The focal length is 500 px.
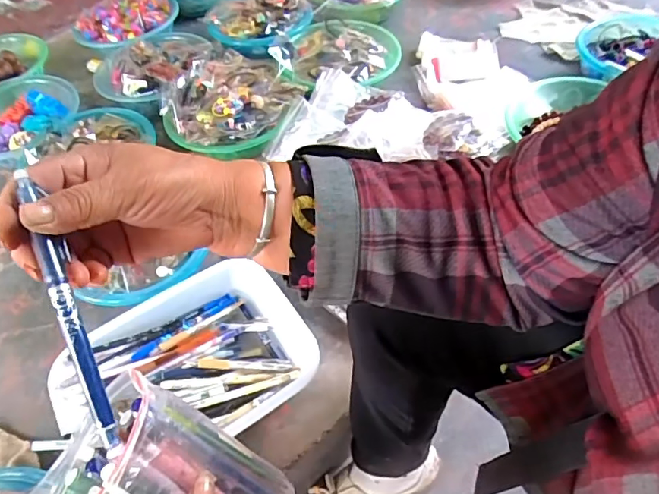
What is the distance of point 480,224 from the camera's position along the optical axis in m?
0.339

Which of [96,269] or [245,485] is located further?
[245,485]

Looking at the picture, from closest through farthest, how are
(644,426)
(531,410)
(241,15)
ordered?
(644,426), (531,410), (241,15)

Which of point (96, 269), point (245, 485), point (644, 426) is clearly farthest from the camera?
point (245, 485)

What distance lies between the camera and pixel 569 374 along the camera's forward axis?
398 millimetres

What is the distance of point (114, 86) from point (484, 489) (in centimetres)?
95.7

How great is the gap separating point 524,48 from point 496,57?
0.085m

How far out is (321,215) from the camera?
12.38 inches

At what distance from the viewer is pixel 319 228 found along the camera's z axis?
1.036ft

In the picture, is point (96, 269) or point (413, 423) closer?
point (96, 269)

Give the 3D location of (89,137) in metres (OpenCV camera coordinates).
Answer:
(-0.399, -0.182, 0.819)

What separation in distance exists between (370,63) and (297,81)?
0.157m

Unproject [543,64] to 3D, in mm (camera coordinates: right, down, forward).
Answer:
(441, -378, 1047)

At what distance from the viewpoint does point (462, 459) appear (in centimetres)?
75.8

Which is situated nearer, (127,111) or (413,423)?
(413,423)

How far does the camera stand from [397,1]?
111.2 cm

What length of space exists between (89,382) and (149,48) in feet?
3.165

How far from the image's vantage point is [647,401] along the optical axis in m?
0.236

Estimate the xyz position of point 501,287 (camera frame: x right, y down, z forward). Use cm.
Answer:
(11.5, 2.7, 34.2)

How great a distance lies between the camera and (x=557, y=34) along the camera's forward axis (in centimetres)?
110.4

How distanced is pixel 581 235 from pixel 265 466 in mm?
246

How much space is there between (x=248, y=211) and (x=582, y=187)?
0.622ft

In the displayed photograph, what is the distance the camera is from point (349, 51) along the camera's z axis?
0.994 meters
